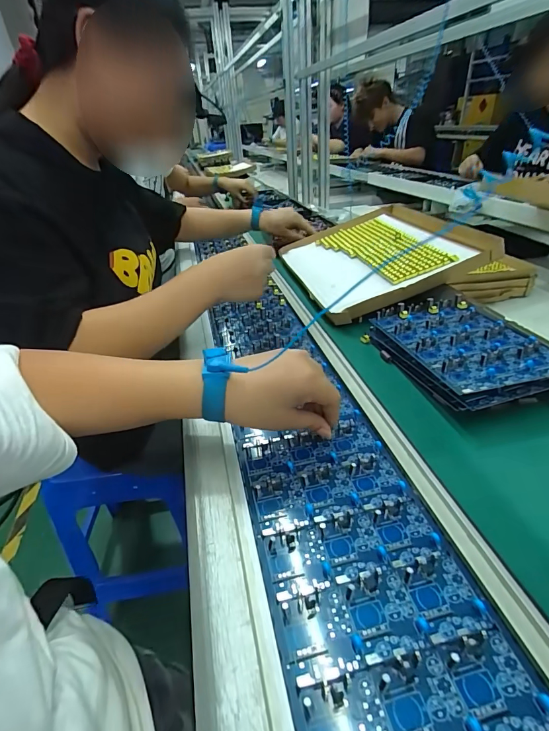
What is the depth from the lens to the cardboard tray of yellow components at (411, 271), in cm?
68.1
